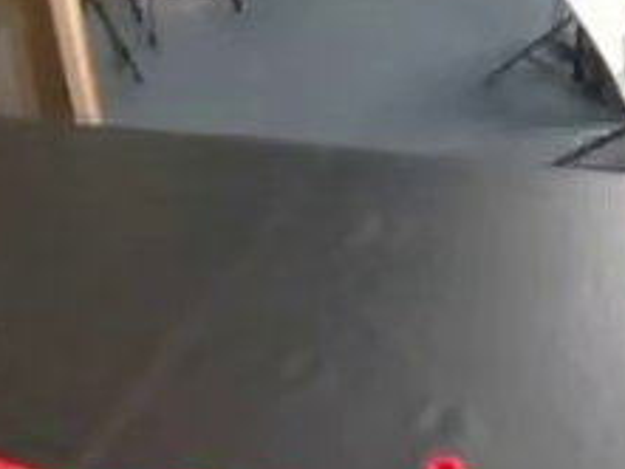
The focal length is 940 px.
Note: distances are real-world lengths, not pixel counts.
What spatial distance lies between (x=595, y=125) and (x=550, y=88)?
0.380 metres

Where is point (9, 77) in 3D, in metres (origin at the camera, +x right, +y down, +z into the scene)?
(-0.382, -0.199, 1.274)

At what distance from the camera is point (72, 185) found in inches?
21.37

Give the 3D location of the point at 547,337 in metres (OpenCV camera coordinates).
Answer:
(0.099, 0.043, 0.383)

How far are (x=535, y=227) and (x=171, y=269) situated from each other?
183 millimetres

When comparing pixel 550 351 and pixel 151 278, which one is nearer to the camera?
pixel 550 351

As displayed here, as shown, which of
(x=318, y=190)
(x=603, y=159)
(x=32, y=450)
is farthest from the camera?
(x=603, y=159)

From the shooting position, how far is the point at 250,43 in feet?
12.497

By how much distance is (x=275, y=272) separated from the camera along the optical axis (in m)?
0.443

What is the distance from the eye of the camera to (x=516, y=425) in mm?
332

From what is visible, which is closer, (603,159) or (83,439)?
(83,439)

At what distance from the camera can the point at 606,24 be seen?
9.634 ft

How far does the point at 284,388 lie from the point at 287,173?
0.211 m

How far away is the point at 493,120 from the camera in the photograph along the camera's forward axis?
2.972 metres

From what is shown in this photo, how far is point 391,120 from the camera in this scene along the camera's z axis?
3006mm

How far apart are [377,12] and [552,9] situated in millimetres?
782

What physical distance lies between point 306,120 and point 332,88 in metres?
0.301

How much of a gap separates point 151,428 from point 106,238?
0.526 ft

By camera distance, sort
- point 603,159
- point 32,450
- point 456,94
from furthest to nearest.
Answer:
1. point 456,94
2. point 603,159
3. point 32,450

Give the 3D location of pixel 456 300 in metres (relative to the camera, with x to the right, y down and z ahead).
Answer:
(0.065, 0.030, 0.413)

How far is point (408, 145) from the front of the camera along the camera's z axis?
279.6 centimetres

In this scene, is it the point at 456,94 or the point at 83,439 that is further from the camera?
the point at 456,94

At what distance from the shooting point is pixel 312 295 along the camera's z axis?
42.5 cm
